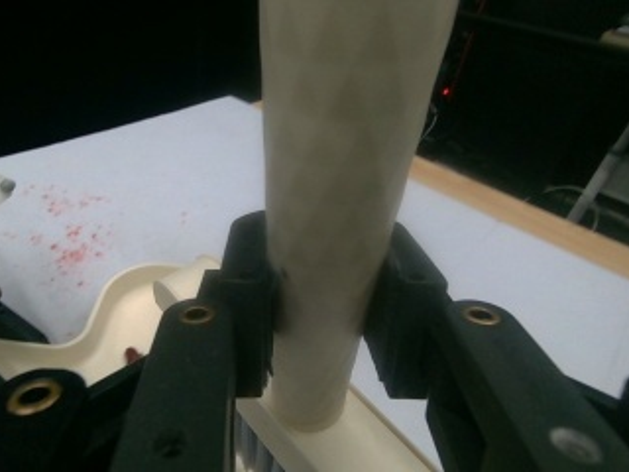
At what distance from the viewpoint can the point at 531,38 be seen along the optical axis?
1.070 meters

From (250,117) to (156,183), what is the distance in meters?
0.199

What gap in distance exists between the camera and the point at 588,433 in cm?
5.1

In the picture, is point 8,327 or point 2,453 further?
point 8,327

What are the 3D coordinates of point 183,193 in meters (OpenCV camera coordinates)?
(-0.124, -0.040, 0.395)

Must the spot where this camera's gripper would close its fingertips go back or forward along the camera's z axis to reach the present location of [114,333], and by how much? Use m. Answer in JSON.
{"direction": "forward", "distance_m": 0.148}

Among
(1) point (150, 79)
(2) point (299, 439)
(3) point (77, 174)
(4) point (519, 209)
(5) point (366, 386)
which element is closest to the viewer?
(2) point (299, 439)

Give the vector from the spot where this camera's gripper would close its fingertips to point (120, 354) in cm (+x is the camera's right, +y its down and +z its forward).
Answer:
(-11.7, 6.6, 13.7)

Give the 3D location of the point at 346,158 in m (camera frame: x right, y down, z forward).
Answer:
(0.005, -0.011, 0.063)

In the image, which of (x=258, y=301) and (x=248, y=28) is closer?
(x=258, y=301)

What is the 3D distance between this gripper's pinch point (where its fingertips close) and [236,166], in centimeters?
35.7

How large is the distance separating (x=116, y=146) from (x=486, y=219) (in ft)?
1.286

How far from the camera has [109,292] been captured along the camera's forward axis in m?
0.267

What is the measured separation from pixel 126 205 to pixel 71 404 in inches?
13.65

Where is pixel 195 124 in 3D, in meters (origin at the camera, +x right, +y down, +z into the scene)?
(-0.148, -0.137, 0.518)

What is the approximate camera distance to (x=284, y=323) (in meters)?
0.089

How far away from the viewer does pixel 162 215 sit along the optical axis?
365 mm

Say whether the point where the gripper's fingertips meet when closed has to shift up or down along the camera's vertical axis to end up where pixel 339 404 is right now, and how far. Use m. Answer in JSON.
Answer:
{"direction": "down", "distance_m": 0.040}

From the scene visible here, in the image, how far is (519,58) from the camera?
1.638m

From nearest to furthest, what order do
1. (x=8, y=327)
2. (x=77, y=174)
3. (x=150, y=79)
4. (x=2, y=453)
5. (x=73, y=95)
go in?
1. (x=2, y=453)
2. (x=8, y=327)
3. (x=77, y=174)
4. (x=73, y=95)
5. (x=150, y=79)

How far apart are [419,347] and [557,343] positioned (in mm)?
285

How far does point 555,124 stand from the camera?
1.596 metres

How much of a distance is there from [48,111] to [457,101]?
5.219 ft

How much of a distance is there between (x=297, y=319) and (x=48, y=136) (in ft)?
3.902

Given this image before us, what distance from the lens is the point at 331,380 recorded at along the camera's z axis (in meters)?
0.100

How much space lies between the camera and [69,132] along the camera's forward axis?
3.509 feet
